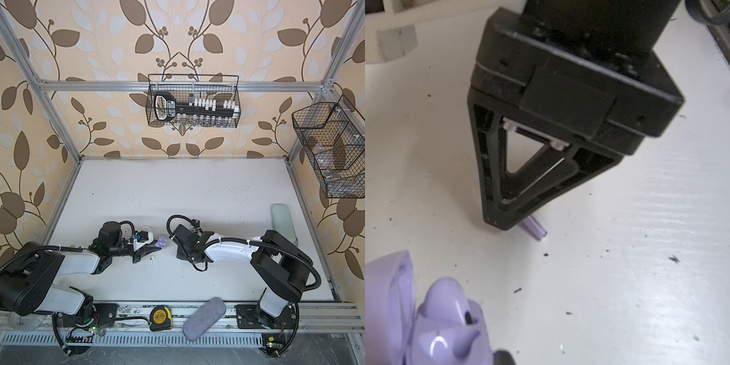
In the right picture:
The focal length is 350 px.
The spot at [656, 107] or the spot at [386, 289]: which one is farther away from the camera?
The spot at [656, 107] is further away.
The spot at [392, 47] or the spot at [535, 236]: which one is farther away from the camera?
The spot at [535, 236] is further away.
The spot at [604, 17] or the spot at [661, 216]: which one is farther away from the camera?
The spot at [661, 216] is further away.
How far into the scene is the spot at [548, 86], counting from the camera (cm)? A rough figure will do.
The depth is 11 cm.
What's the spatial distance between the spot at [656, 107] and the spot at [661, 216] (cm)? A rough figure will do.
About 12 cm.
